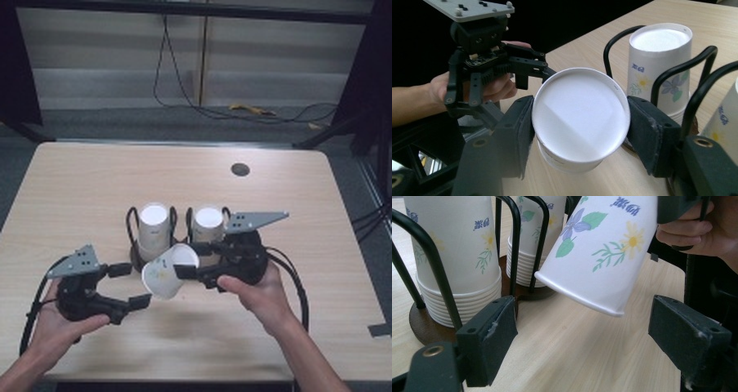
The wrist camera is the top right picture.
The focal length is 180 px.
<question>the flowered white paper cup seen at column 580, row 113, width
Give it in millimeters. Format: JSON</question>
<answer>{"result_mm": 49}</answer>
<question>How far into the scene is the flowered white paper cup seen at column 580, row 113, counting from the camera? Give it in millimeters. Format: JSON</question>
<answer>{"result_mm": 90}</answer>
